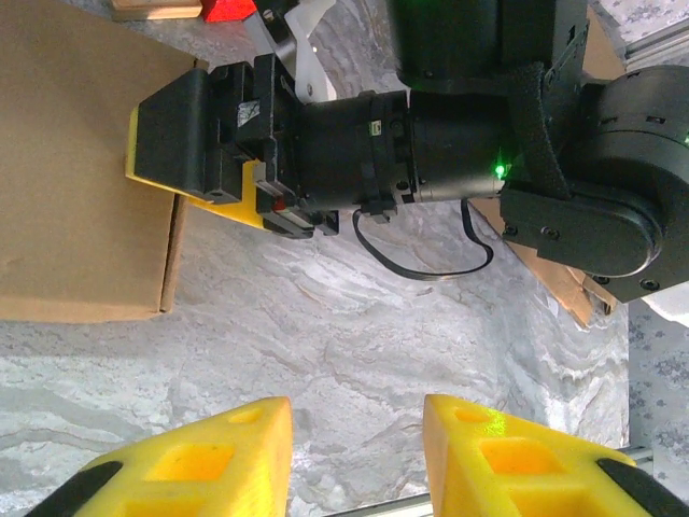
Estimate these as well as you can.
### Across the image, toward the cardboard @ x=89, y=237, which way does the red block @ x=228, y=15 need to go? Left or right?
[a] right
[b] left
b

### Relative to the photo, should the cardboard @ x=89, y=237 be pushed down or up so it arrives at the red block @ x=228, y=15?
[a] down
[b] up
b

